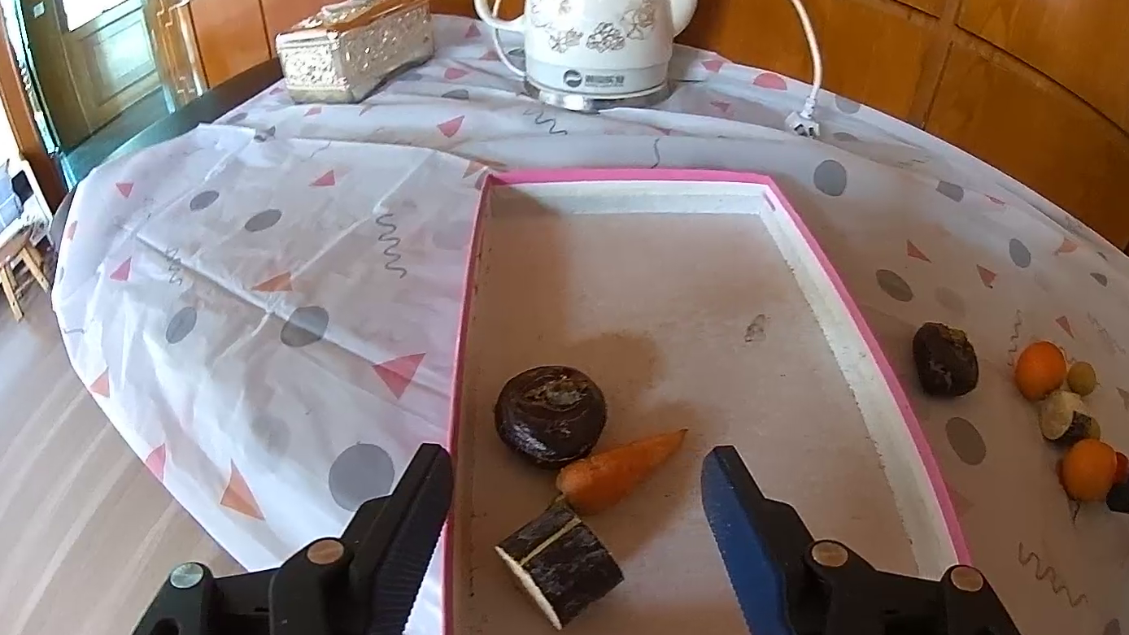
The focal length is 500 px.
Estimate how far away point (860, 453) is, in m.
0.195
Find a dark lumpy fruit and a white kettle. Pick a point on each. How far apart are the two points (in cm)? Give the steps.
Dark lumpy fruit: pixel (549, 413), depth: about 18.2 cm
White kettle: pixel (599, 23), depth: about 38.1 cm
Offset across the image: about 29.5 cm
Depth offset = 38.1 - 18.2 = 19.9 cm
Total distance = sqrt(offset across the image^2 + depth offset^2) = sqrt(29.5^2 + 19.9^2) = 35.6 cm
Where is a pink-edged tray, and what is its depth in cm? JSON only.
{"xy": [685, 288], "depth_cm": 26.6}
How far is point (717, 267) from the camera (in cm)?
27.9
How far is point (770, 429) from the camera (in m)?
0.205
